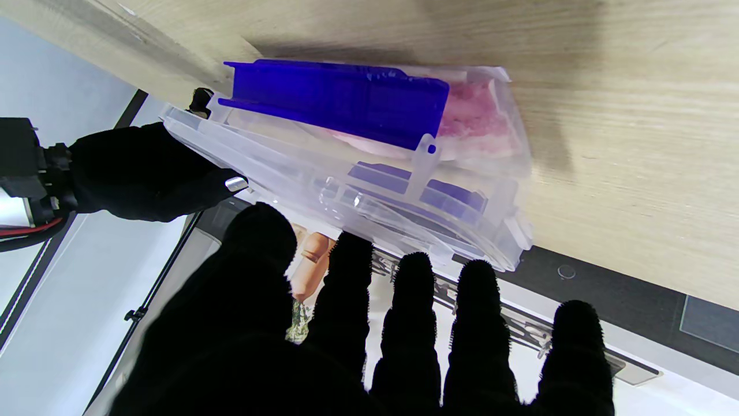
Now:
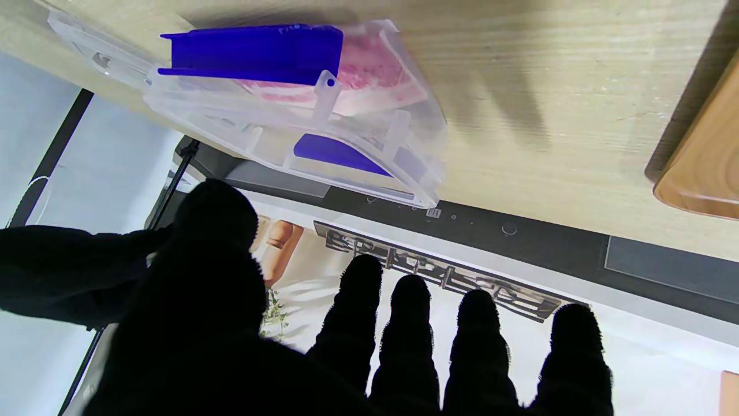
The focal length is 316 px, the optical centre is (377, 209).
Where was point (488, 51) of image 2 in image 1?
[630, 115]
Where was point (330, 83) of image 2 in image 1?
[431, 150]
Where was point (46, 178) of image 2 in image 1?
hidden
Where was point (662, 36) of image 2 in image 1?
out of view
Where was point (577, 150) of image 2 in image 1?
[698, 222]
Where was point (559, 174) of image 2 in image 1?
[657, 238]
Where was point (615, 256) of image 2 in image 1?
[692, 319]
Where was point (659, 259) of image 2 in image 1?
out of view
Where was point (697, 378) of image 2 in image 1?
out of view
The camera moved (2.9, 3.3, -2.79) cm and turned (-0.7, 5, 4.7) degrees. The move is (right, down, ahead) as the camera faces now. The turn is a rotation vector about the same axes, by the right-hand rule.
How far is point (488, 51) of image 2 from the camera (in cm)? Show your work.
Same point in image 1: (630, 115)
Lens distortion: small
Without the rotation = (630, 115) rotated by (0.7, -5, -4.7) degrees = (581, 98)
Shift in x = 581 - 488 = 93 px
Pixels from centre = 581 - 377 = 204 px
Depth = (focal length * move right - pixels from centre * move ahead) / shift = (316 * 2.9 - 204 * (-2.79)) / 93 = (916.4 - (-569.16)) / 93 = 1485.56 / 93 = 16.0 cm
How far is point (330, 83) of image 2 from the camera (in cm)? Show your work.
Same point in image 1: (431, 150)
Lens distortion: small
Without the rotation = (431, 150) rotated by (0.7, -5, -4.7) degrees = (398, 144)
Shift in x = 398 - 330 = 68 px
Pixels from centre = 398 - 377 = 21 px
Depth = (focal length * move right - pixels from centre * move ahead) / shift = (316 * 2.9 - 21 * (-2.79)) / 68 = (916.4 - (-58.59)) / 68 = 974.99 / 68 = 14.3 cm
